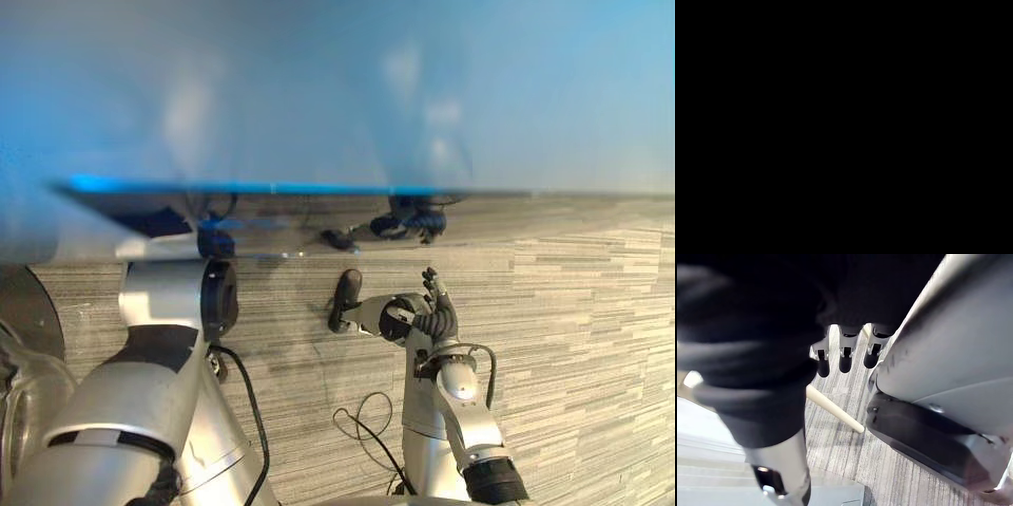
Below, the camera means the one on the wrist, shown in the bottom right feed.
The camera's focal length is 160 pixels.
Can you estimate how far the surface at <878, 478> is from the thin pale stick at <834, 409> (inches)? Somewhere around 8.6 inches.
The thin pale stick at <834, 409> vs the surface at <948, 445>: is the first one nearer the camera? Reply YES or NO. NO.
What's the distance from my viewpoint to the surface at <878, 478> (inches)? I'd say 16.5 inches.
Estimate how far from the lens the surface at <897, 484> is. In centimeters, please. Somewhere near 39.0 centimeters.
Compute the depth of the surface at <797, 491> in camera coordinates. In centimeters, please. Roughly 8.6 centimeters from the viewpoint.
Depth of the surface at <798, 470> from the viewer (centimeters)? Somewhere near 8.1 centimeters.
